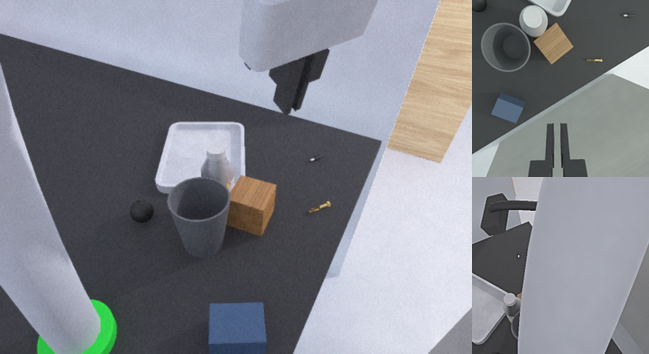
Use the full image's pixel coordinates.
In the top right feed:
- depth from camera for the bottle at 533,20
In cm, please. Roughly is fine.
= 23
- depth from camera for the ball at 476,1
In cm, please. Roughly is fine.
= 30
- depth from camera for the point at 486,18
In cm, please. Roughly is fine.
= 34
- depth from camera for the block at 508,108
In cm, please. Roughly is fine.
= 37
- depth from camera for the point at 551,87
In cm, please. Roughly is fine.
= 41
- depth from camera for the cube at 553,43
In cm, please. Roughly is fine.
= 32
